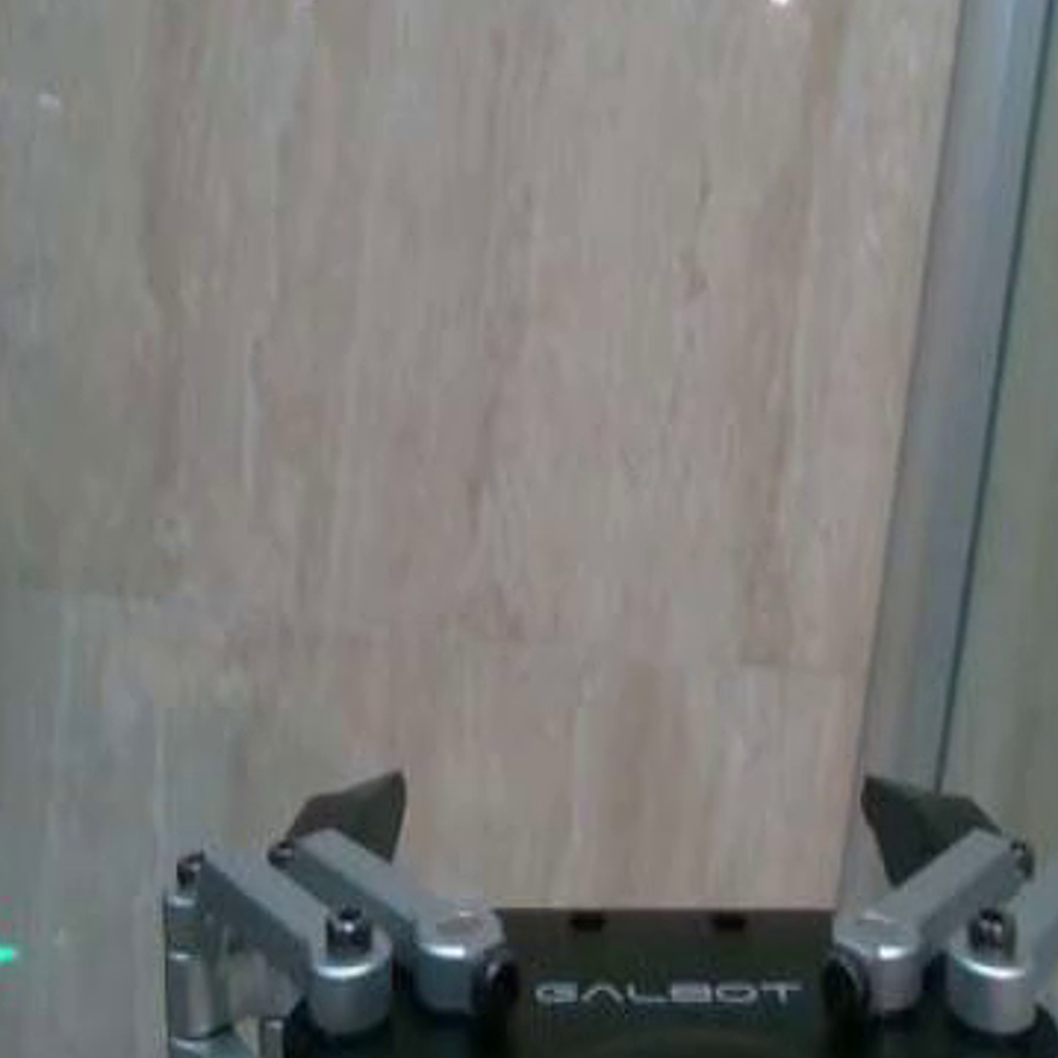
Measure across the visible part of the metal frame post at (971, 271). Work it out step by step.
Real size ≈ 4.9 cm
Opposite edges: (927, 265), (1014, 277)
Apparent size = √((1014 - 927)² + (277 - 265)²) = 88 px
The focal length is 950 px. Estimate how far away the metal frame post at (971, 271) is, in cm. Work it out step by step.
Distance from the camera = focal length · real size / apparent size = 950 · 4.9 / 88 = 52.9 cm
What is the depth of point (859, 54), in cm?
55.3
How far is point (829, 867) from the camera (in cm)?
60.5
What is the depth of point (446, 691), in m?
0.522
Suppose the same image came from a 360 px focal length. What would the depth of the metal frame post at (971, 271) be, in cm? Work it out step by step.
Distance from the camera = focal length · real size / apparent size = 360 · 4.9 / 88 = 20.0 cm
